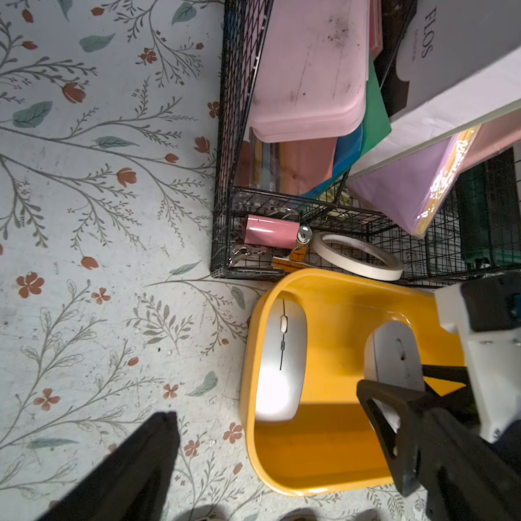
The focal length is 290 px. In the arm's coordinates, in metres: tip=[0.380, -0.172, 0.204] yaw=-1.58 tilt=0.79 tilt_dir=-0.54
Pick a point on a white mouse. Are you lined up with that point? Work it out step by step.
White mouse: at (285, 335)
Where the gripper would land if lowered straight down: (199, 358)
Error right in the picture ≈ 0.071 m
Error up in the picture ≈ 0.019 m
Picture right, in the arm's axes = (cos(yaw), sin(yaw)) = (cos(-1.58), sin(-1.58)) = (-0.009, -1.000)
Picture up, in the arm's axes = (-sin(yaw), cos(yaw)) = (1.000, -0.009)
Move = error right × picture right + error up × picture up = 0.071 × (-0.009, -1.000) + 0.019 × (1.000, -0.009) = (0.018, -0.071) m
New position = tip + move = (0.380, -0.172) + (0.018, -0.071) = (0.398, -0.243) m
Length of the move = √(0.018² + (-0.071)²) = 0.073 m
Lined up (within 0.02 m)? 0.073 ≥ 0.02, so no
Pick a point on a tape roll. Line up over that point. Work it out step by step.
Tape roll: at (389, 272)
Where the gripper would land if lowered straight down: (199, 358)
Error right in the picture ≈ 0.146 m
Error up in the picture ≈ 0.070 m
Picture right, in the arm's axes = (cos(yaw), sin(yaw)) = (cos(-1.58), sin(-1.58)) = (-0.009, -1.000)
Picture up, in the arm's axes = (-sin(yaw), cos(yaw)) = (1.000, -0.009)
Move = error right × picture right + error up × picture up = 0.146 × (-0.009, -1.000) + 0.070 × (1.000, -0.009) = (0.069, -0.147) m
New position = tip + move = (0.380, -0.172) + (0.069, -0.147) = (0.449, -0.319) m
Length of the move = √(0.069² + (-0.147)²) = 0.162 m
Lined up to begin with (within 0.02 m)? 0.162 ≥ 0.02, so no
